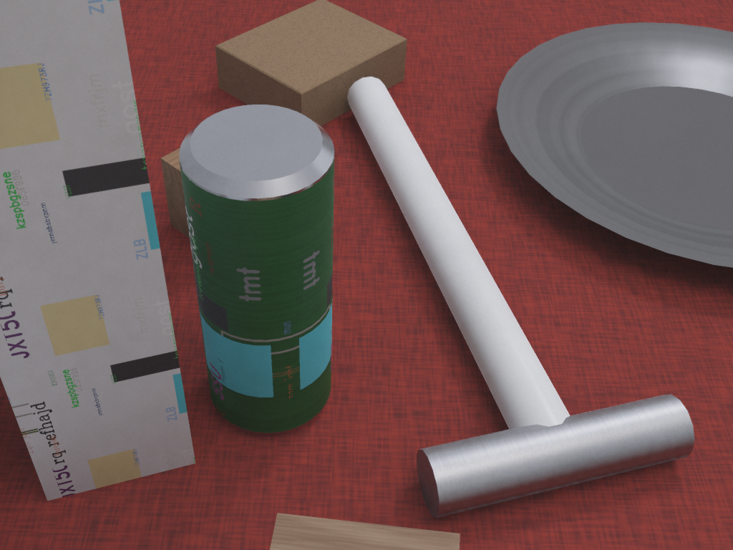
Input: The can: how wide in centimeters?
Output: 5.1
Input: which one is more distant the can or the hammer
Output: hammer
